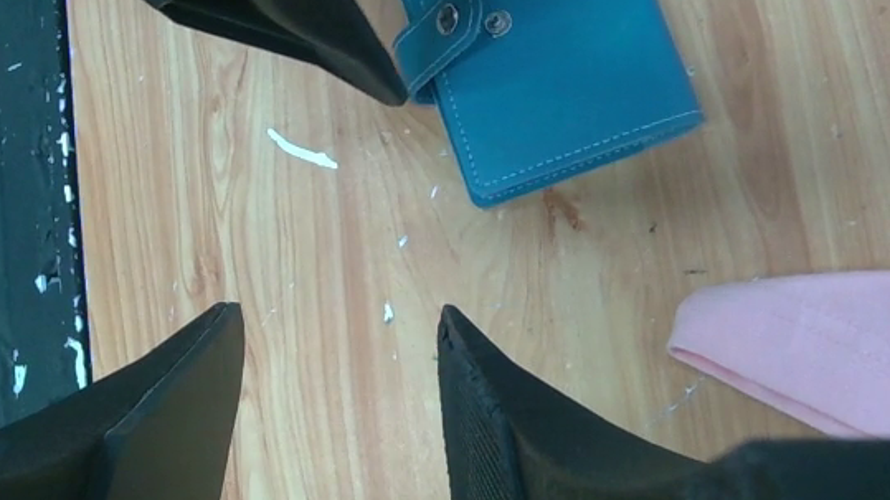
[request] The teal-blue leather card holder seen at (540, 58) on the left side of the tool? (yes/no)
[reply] no
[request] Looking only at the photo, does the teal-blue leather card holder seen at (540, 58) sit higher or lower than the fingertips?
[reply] higher
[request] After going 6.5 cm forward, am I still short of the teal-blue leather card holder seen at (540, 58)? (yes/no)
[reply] yes
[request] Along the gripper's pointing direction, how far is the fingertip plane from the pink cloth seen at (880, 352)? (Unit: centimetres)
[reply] 2.0 cm
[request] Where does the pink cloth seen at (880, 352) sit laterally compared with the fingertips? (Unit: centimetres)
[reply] right: 15.1 cm
